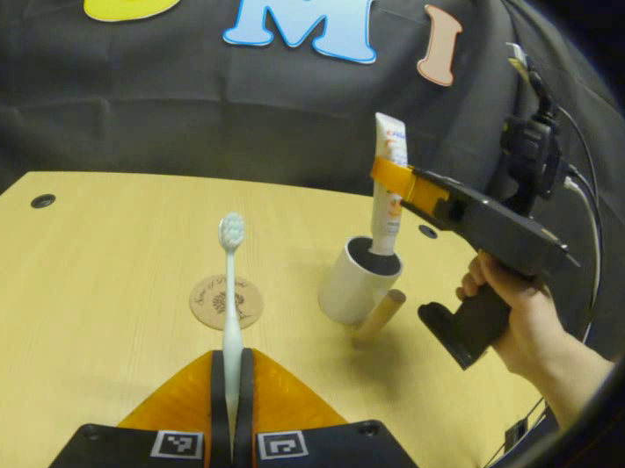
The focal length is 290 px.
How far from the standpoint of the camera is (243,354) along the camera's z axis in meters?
0.132

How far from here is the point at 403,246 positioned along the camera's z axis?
61.0 centimetres

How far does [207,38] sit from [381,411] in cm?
93.1

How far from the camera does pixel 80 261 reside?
0.304 m

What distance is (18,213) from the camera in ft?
1.060

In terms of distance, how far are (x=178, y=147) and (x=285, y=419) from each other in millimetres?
810

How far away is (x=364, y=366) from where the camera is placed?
0.320 metres

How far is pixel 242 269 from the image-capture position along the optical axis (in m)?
0.408

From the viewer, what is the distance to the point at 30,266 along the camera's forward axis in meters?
0.252

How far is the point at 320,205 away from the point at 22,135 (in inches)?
37.99

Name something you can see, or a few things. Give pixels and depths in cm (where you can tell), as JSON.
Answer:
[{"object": "desktop", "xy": [38, 329], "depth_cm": 19.0}, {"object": "toothbrush", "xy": [231, 284]}, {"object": "toothpaste", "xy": [385, 223], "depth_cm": 29.1}, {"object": "cup", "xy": [359, 281], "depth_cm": 33.2}, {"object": "short tan cylinder", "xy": [380, 317], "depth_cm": 31.1}]

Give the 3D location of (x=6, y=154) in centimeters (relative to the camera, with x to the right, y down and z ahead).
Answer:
(-97.7, -33.9, 47.3)

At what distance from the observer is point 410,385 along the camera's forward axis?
1.015 ft

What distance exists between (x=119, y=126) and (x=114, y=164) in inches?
5.59

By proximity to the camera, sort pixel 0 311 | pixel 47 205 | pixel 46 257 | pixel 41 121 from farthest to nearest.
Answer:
pixel 41 121, pixel 47 205, pixel 46 257, pixel 0 311

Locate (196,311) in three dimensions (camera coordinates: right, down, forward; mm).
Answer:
(-138, 109, 311)

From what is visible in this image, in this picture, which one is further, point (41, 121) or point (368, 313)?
point (41, 121)
